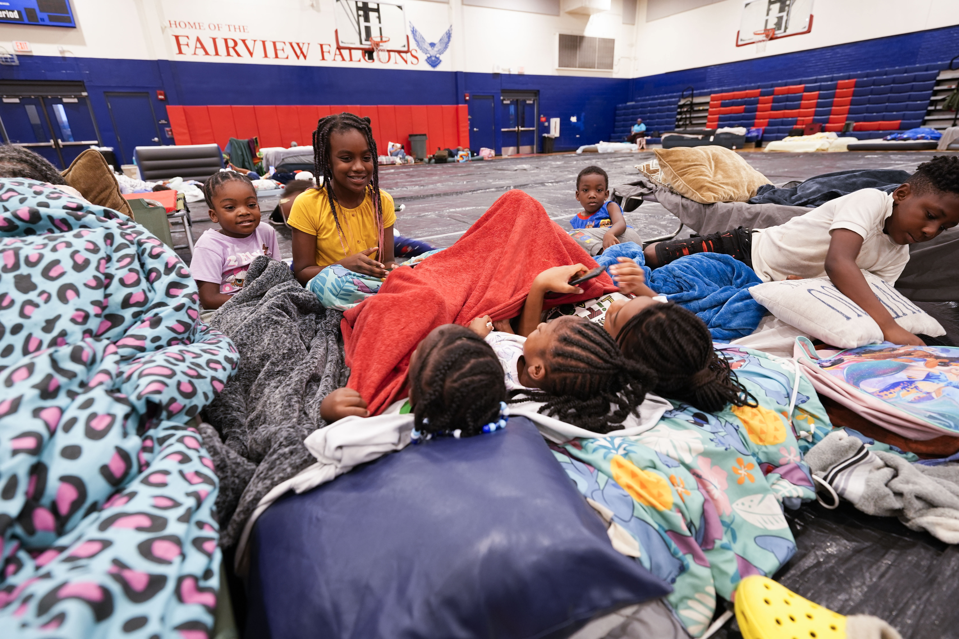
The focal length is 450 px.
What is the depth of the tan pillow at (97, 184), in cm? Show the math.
Opposite edges: (74, 159), (133, 218)
Actual size ≈ 32.3 cm
Apparent size = √((133 - 74)² + (218 - 159)²) = 83 px
Distance from the camera = focal length × actual size / apparent size = 450 × 32.3 / 83 = 175.1 cm
